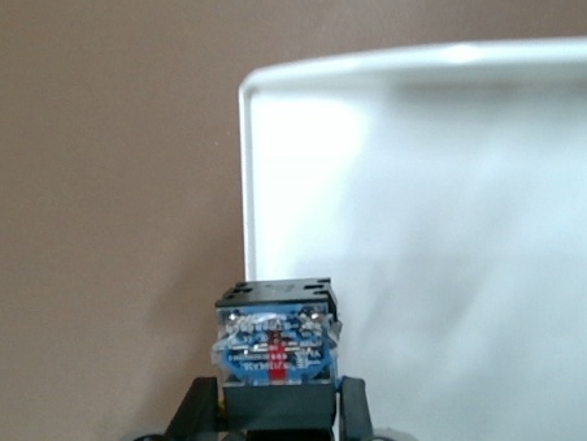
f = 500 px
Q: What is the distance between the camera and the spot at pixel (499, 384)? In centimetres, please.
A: Approximately 25.8 cm.
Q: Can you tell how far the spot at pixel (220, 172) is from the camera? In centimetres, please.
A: Approximately 36.9 cm.
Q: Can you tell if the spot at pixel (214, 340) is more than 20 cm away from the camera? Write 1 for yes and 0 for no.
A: 1
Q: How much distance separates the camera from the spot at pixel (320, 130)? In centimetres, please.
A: Approximately 24.8 cm.
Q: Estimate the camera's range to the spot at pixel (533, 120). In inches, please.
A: Approximately 9.0 in.
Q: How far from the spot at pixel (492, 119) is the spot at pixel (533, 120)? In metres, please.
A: Approximately 0.018 m.
